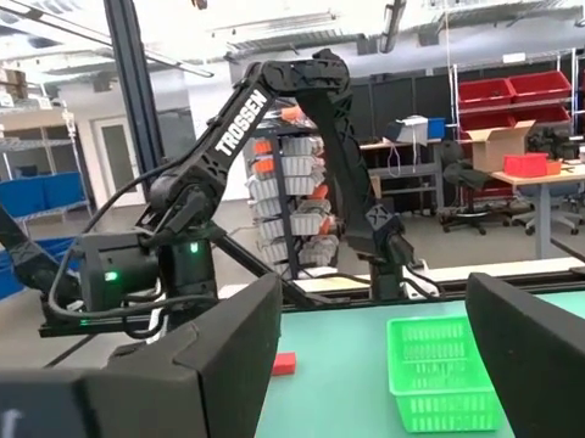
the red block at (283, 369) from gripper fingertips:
17.3 inches
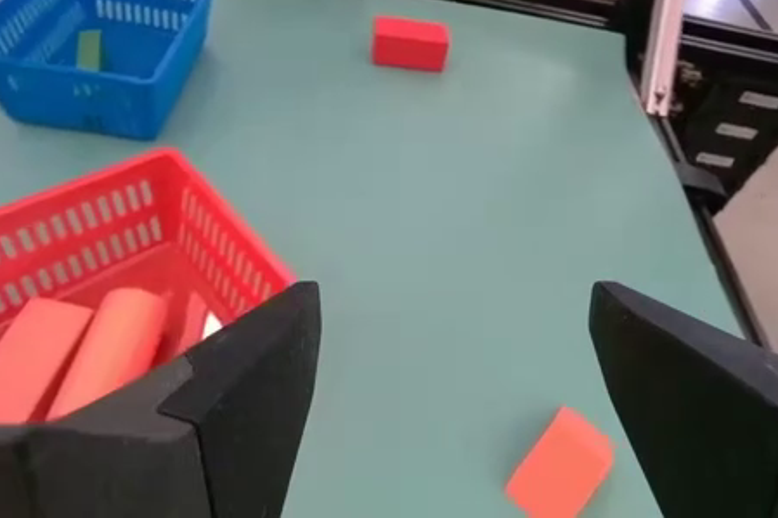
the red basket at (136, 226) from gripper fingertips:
9.1 inches
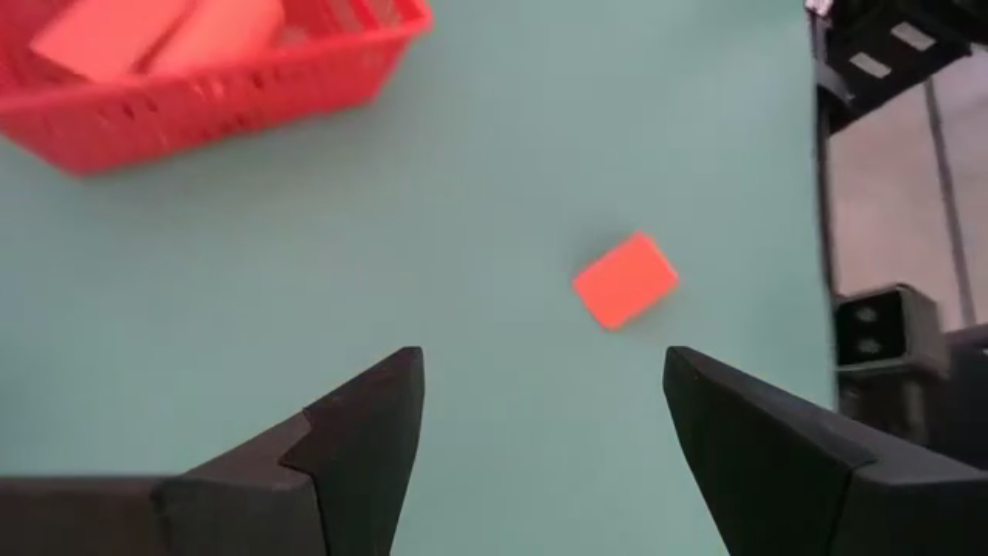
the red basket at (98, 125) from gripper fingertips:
6.3 inches
